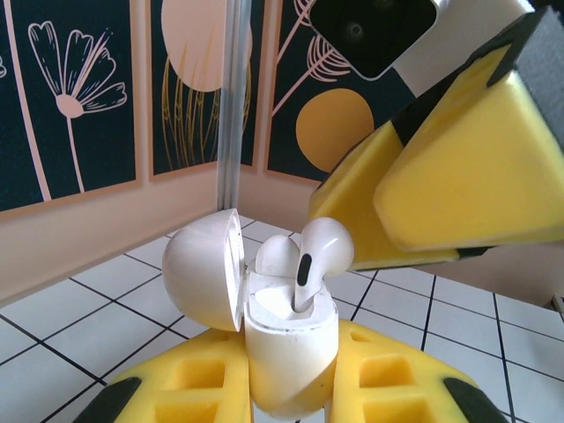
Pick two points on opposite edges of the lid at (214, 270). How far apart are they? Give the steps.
Actual size ≈ 2.0 cm
Opposite edges: (163, 270), (244, 270)
Size in the image = 244 - 163 = 81 px
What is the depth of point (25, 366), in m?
0.371
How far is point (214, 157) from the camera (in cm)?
85.4
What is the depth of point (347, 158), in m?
0.135
